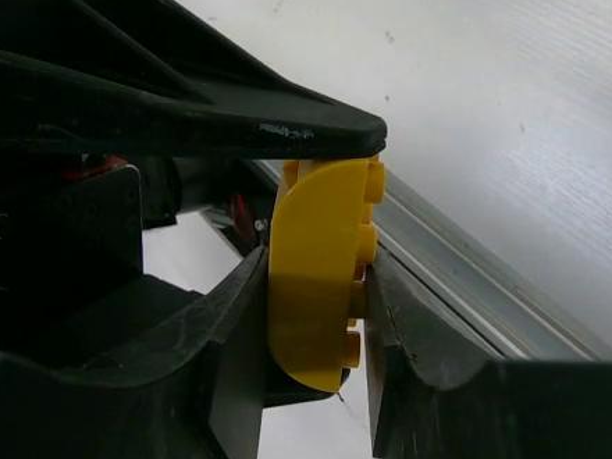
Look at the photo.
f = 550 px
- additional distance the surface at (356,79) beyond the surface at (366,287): 257 millimetres
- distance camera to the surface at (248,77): 131 millimetres
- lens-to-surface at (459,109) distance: 317 millimetres
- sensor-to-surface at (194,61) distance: 137 millimetres
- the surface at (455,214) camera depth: 338 millimetres
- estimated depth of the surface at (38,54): 126 millimetres
